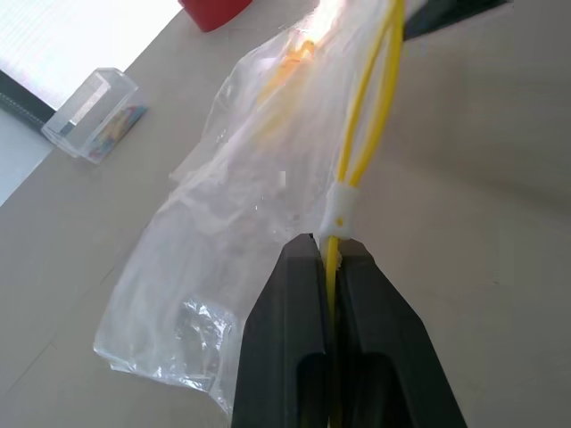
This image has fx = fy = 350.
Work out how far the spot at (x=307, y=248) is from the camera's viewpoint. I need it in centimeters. 7.7 centimeters
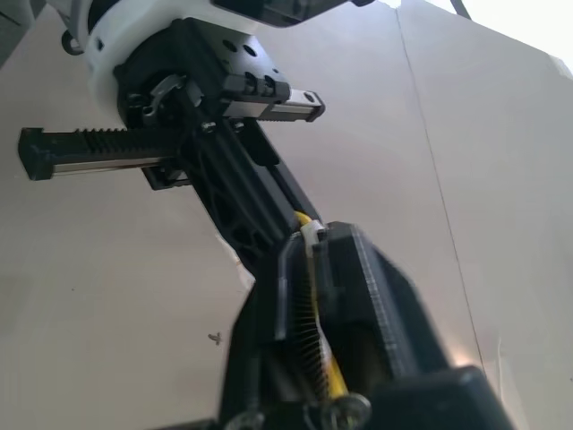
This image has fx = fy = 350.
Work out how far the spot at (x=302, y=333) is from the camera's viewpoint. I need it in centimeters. 6.8 centimeters
